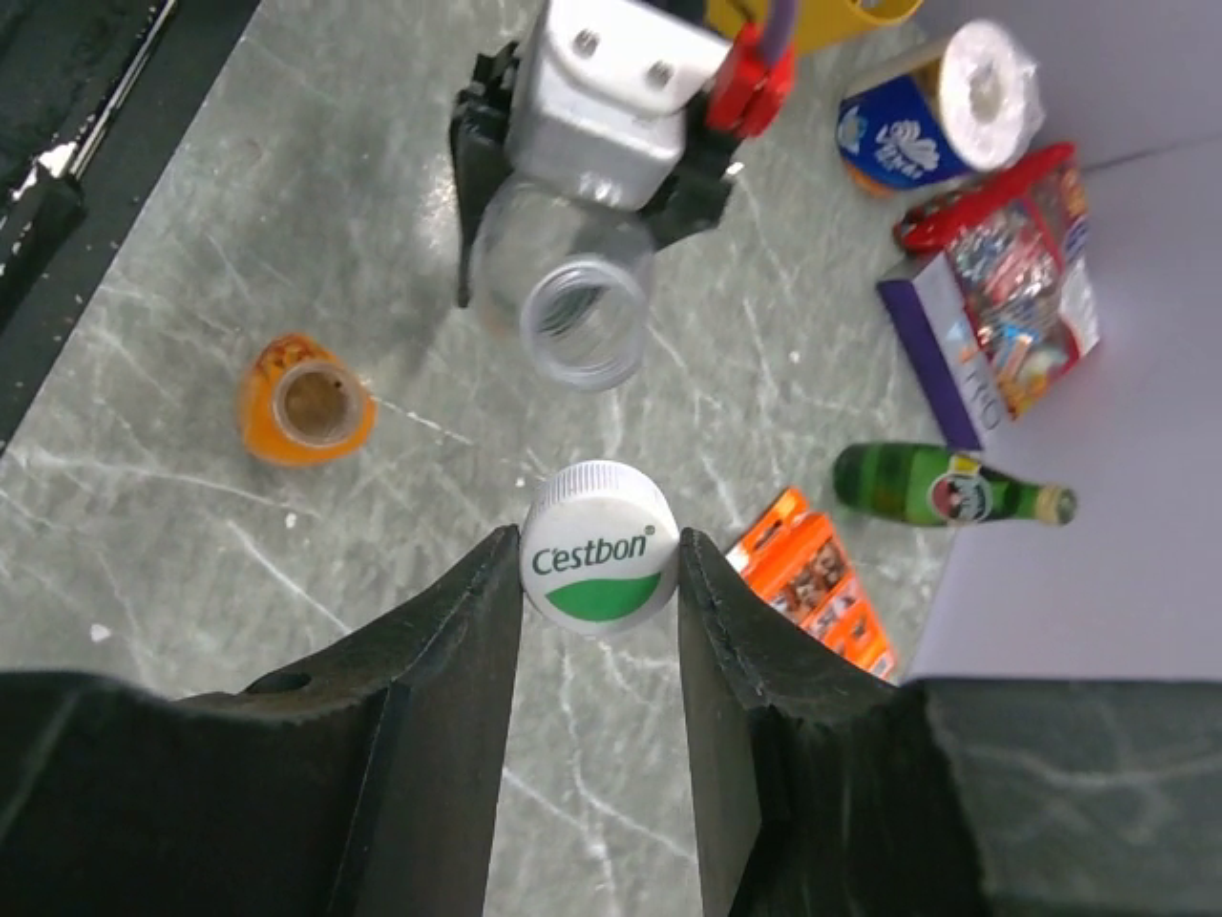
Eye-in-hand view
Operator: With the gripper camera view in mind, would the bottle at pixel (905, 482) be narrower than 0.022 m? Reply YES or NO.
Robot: NO
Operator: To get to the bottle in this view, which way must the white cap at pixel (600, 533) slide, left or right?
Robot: right
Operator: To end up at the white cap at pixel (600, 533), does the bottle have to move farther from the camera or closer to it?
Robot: closer
